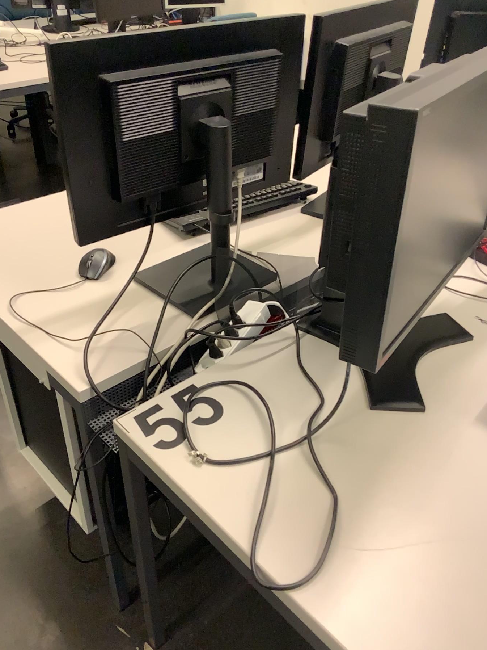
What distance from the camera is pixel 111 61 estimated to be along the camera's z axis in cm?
95

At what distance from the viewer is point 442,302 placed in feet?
4.15

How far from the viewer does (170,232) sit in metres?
1.50

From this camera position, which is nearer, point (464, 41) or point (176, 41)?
point (176, 41)

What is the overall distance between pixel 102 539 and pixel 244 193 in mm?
937

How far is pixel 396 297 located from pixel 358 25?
0.76 metres

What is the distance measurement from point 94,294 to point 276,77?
60 centimetres

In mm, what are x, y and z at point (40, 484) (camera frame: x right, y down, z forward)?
(-595, 468, 1700)

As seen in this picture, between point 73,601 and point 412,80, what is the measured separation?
1.38 metres

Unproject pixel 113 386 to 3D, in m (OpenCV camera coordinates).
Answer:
(-0.24, 0.11, 1.06)

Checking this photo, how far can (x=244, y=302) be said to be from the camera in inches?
48.0

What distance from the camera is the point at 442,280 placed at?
1312 millimetres

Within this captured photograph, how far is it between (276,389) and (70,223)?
52 centimetres

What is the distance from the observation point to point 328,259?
800 millimetres

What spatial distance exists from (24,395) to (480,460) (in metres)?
1.06

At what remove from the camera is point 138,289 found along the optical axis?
127 centimetres

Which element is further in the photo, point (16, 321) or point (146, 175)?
point (16, 321)

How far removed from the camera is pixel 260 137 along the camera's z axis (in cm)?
122

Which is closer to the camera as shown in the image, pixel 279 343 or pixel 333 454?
pixel 333 454

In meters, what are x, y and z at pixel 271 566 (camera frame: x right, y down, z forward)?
(0.04, 0.31, 0.74)

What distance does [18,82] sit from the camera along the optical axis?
2.75 meters

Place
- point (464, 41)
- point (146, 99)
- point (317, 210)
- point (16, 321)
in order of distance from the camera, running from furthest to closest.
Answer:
point (464, 41) → point (317, 210) → point (16, 321) → point (146, 99)

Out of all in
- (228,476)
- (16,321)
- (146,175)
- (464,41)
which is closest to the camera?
(228,476)
